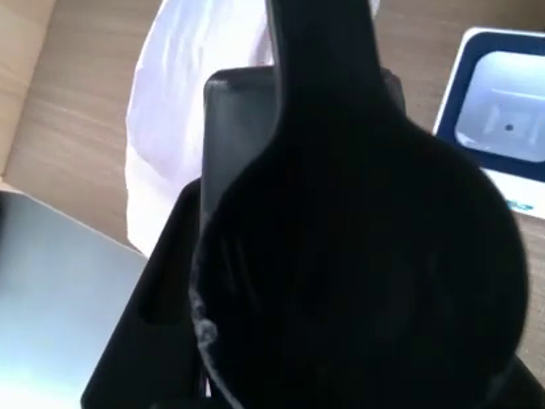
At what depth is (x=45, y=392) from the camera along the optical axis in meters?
1.406

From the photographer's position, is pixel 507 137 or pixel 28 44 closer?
pixel 507 137

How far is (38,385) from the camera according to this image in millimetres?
1421

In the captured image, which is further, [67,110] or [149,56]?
[67,110]

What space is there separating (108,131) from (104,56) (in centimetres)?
10.6

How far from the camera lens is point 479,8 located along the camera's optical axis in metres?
0.378

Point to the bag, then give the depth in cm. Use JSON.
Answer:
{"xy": [174, 122], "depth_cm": 40.5}

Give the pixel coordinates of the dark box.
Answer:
(239, 125)

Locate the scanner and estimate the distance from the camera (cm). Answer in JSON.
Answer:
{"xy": [520, 110], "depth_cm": 29.7}

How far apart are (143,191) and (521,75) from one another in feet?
1.024

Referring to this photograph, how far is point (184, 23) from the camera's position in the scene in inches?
15.07

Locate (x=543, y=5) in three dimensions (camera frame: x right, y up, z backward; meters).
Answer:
(0.214, 0.158, -0.359)

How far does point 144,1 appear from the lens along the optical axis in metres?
0.539

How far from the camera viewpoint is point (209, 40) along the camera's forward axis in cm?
39.0

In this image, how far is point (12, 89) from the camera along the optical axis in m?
0.581

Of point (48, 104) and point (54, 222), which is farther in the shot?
point (54, 222)

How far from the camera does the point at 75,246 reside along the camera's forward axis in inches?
57.21

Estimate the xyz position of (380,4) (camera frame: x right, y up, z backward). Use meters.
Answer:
(0.101, 0.189, -0.416)

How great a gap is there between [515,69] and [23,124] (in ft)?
1.976

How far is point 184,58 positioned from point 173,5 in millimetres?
45
